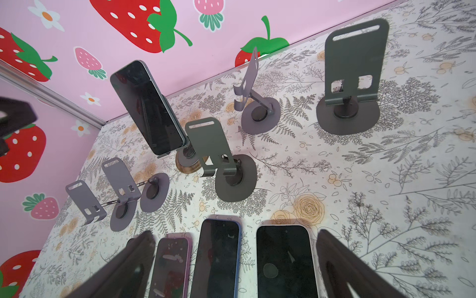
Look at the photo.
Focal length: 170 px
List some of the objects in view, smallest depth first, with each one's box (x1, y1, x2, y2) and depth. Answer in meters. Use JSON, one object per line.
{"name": "green phone stand", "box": [316, 19, 389, 135], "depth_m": 0.191}
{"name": "black smartphone", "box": [256, 225, 318, 298], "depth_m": 0.206}
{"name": "black smartphone", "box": [190, 219, 241, 298], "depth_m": 0.239}
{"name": "pink smartphone", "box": [149, 237, 191, 298], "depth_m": 0.263}
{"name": "black smartphone", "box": [110, 60, 187, 155], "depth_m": 0.273}
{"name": "green phone stand", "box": [185, 117, 257, 202], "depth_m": 0.296}

